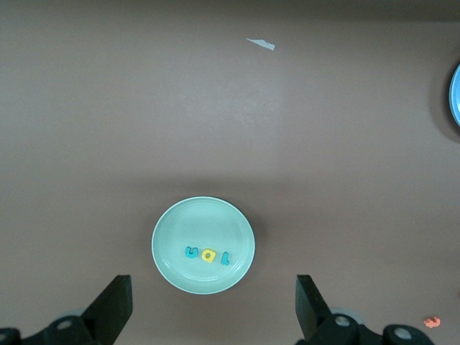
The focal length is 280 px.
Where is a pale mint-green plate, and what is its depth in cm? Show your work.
Pixel: (200, 224)
Edges: (167, 209), (238, 281)
Size in pixels = √((238 - 167)² + (281 - 209)²) = 101 px
Actual size ≈ 19.7 cm
Distance = focal length × actual size / size in pixels = 280 × 19.7 / 101 = 54.6 cm
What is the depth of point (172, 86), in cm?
51.7
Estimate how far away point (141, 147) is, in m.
0.531
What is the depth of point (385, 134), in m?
0.541
